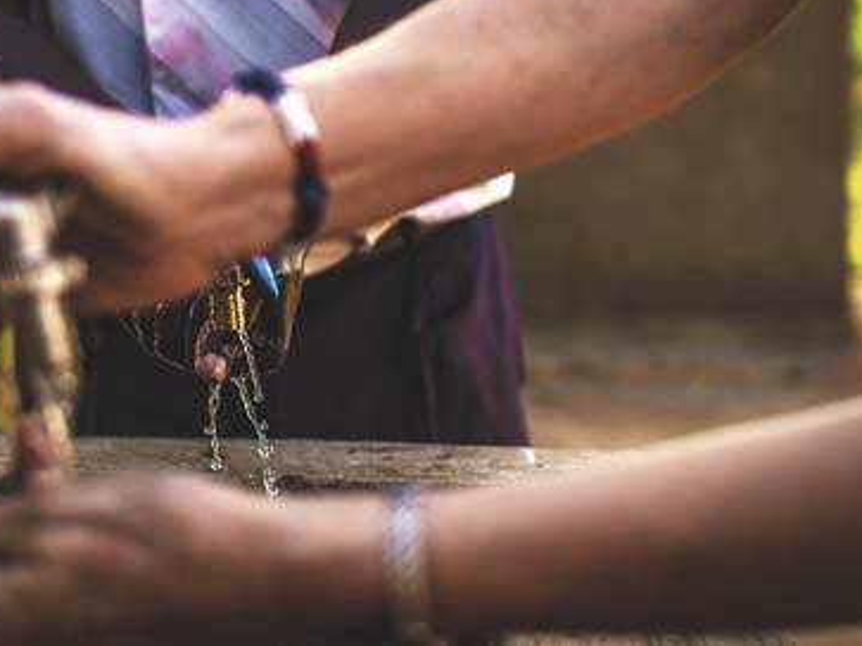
- Please report the distance between the lens and the bracelet located at (x=298, y=143).
- The depth is 81.2 centimetres.
